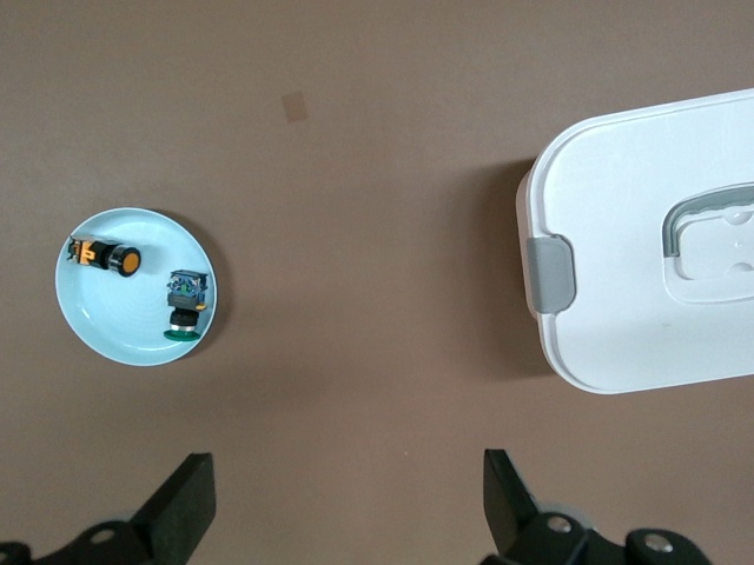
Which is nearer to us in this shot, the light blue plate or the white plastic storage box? the white plastic storage box
